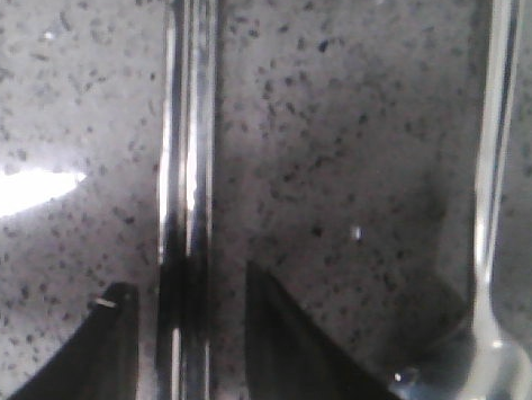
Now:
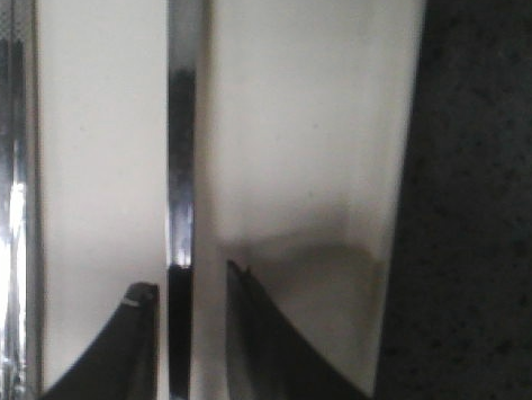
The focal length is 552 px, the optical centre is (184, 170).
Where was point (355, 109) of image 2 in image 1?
out of view
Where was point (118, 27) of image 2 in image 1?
out of view
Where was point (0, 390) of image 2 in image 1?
out of view
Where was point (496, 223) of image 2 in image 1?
out of view
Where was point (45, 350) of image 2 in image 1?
out of view
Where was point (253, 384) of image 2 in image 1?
on the gripper
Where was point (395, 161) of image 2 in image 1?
out of view
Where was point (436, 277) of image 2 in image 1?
out of view
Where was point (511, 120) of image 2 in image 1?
out of view
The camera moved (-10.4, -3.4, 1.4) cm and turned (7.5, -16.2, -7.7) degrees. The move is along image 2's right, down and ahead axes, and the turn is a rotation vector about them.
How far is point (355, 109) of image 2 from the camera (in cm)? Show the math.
Match in image 1: out of view, so can't triangulate
Depth by eye ≈ 12.4 cm
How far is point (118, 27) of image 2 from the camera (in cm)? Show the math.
Match in image 1: out of view, so can't triangulate
Depth by eye ≈ 13.8 cm
